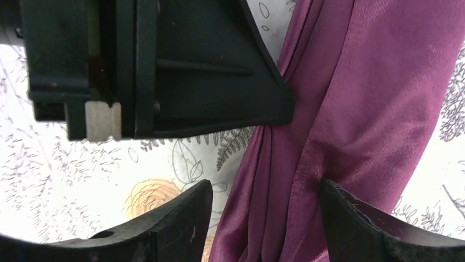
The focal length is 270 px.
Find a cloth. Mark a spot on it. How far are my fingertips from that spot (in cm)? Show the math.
Where the fingertips would meet: pixel (265, 186), depth: about 14.9 cm
Cloth: pixel (369, 62), depth: about 14.2 cm
Forward = object depth - fingertip depth = 14.2 - 14.9 = -0.7 cm
Right of the fingertips: about 5.5 cm
Down from the fingertips: about -6.6 cm
Total distance = sqrt(forward^2 + right^2 + down^2) = sqrt((-0.7)^2 + 5.5^2 + (-6.6)^2) = 8.6 cm
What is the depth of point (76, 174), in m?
0.157
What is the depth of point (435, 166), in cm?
15.4
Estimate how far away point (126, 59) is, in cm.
7.2
